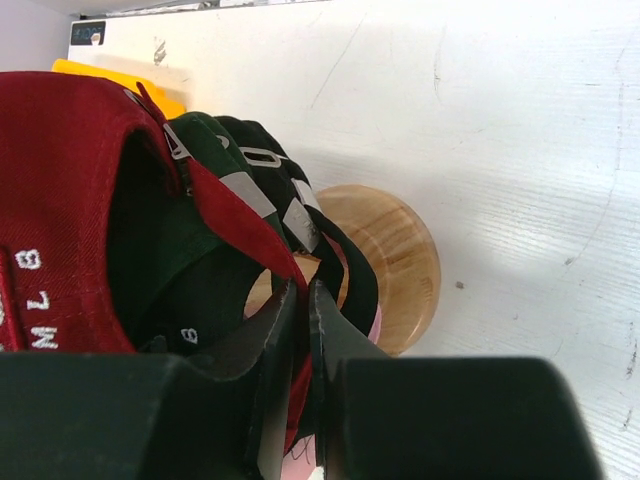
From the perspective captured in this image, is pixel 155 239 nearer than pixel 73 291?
No

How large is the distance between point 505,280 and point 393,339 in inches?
3.61

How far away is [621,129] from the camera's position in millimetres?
242

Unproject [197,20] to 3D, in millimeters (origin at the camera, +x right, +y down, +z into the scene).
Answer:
(-148, -272, 468)

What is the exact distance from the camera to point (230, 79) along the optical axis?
0.435 metres

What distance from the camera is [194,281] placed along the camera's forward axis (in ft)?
0.488

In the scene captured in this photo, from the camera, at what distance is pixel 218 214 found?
0.483 ft

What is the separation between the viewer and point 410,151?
12.54 inches

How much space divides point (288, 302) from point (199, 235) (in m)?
0.051

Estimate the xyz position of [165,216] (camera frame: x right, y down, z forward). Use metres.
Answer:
(-0.059, -0.011, 0.148)

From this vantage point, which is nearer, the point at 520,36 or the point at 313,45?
the point at 520,36

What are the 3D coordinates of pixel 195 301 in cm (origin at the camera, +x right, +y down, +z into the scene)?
(-4.7, 2.1, 14.8)

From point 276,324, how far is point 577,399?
0.252 meters

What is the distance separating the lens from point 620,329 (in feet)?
0.796

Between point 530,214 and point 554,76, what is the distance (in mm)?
94

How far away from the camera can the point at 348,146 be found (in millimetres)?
351

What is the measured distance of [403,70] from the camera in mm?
322

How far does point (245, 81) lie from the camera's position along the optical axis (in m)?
0.422

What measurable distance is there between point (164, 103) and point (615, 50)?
16.65 inches

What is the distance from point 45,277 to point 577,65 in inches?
12.41

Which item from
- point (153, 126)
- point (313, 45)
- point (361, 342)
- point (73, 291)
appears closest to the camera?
point (361, 342)

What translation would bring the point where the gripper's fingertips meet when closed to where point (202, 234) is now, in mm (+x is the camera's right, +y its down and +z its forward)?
(-39, -21, 1)

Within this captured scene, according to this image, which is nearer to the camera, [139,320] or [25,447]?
[25,447]

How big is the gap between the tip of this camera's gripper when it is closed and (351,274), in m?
0.022

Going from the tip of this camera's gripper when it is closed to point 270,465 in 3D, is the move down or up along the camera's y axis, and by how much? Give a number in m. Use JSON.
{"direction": "down", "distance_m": 0.029}

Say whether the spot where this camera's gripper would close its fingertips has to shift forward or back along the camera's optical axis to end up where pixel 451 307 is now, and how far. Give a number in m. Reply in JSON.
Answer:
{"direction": "forward", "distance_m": 0.152}

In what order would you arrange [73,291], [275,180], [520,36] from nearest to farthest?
[73,291] < [275,180] < [520,36]
